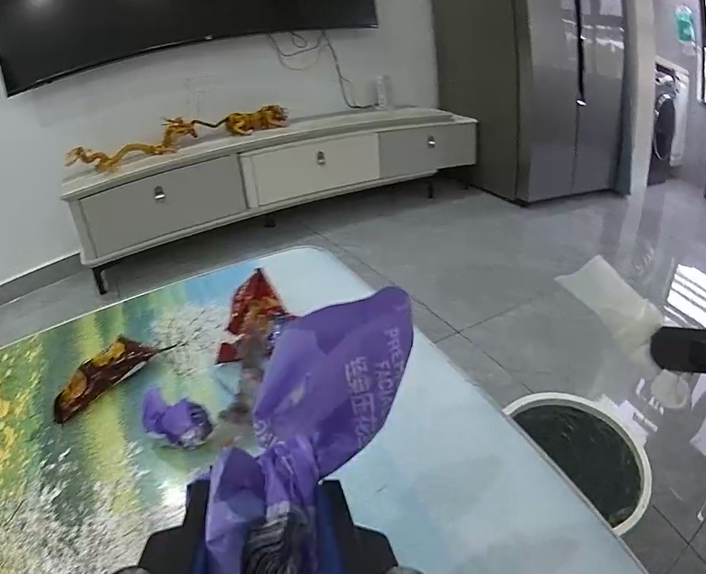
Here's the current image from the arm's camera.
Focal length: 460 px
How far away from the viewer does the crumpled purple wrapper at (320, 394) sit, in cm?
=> ~11.3 centimeters
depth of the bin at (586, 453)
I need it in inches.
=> ~23.8 inches
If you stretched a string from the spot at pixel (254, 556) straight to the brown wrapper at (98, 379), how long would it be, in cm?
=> ~32.3 centimeters
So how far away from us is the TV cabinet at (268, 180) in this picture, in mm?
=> ~1683 millimeters
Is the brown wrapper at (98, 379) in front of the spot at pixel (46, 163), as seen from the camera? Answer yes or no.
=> Yes
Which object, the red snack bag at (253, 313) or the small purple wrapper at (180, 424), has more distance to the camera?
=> The red snack bag
